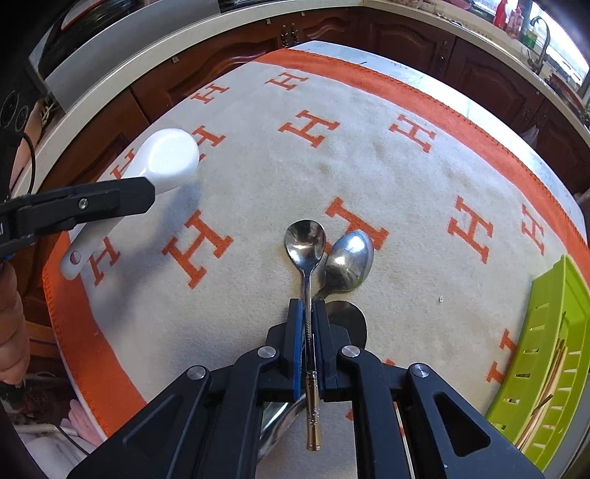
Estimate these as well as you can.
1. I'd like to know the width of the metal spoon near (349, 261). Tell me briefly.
The real width of the metal spoon near (349, 261) is roughly 1.1 in.
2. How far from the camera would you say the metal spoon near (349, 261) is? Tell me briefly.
In this image, the depth of the metal spoon near (349, 261) is roughly 5.3 in.
